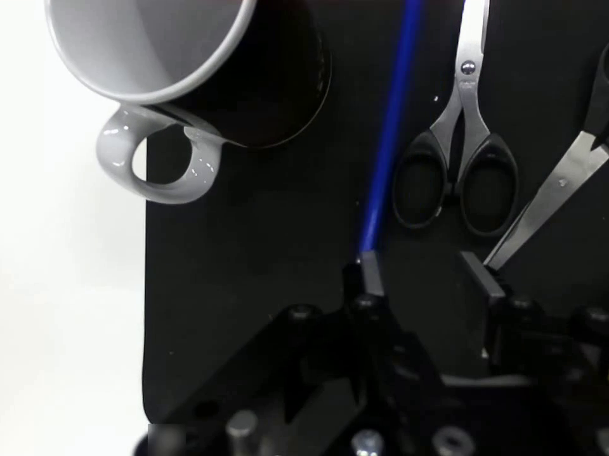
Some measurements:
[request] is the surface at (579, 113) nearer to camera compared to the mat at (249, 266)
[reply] yep
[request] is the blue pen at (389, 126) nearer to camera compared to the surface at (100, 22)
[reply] nope
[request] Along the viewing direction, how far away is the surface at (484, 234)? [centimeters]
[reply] 20.3 cm
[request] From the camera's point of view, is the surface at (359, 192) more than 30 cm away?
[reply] nope
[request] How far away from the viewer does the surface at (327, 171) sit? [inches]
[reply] 9.3 in
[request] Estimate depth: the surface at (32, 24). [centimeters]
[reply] 30.7 cm
